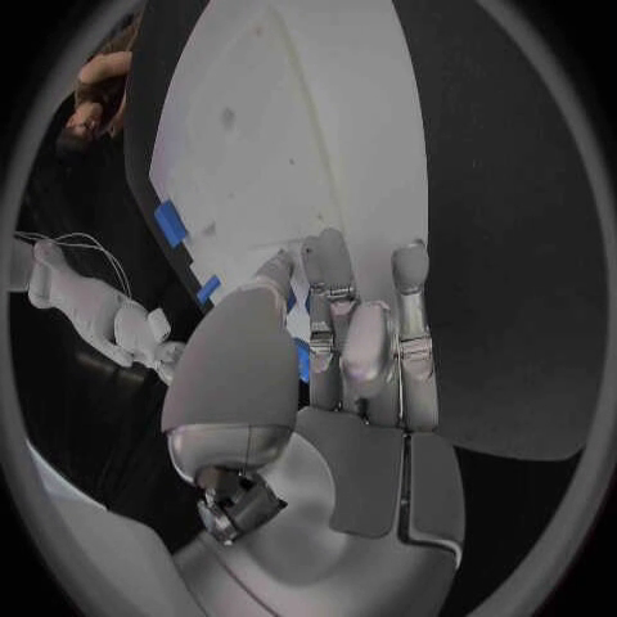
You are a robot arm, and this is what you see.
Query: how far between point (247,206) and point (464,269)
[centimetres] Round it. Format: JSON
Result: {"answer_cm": 16}
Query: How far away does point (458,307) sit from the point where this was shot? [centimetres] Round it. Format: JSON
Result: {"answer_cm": 10}
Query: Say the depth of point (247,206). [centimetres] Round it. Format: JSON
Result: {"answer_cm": 13}
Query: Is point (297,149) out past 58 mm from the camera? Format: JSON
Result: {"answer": true}
